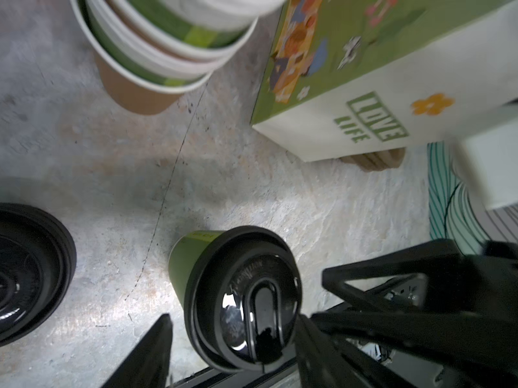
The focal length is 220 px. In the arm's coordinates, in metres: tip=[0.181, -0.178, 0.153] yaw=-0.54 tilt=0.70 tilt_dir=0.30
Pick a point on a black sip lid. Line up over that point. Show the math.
Black sip lid: at (244, 299)
Going straight down, the gripper lands at: (201, 297)
Offset right in the image ≈ 0.023 m
Offset up in the image ≈ -0.004 m
Image right, in the arm's axes = (cos(yaw), sin(yaw)) = (cos(-0.54), sin(-0.54)) = (0.858, -0.514)
Image up, in the arm's axes = (-sin(yaw), cos(yaw)) = (0.514, 0.858)
Move = offset right × image right + offset up × image up = 0.023 × (0.858, -0.514) + (-0.004) × (0.514, 0.858) = (0.018, -0.015) m
Target = tip + move = (0.181, -0.178) + (0.018, -0.015) = (0.199, -0.193) m
Distance to move = √(0.018² + (-0.015)²) = 0.023 m
Lined up before moving (within 0.02 m)? 0.023 ≥ 0.02, so no
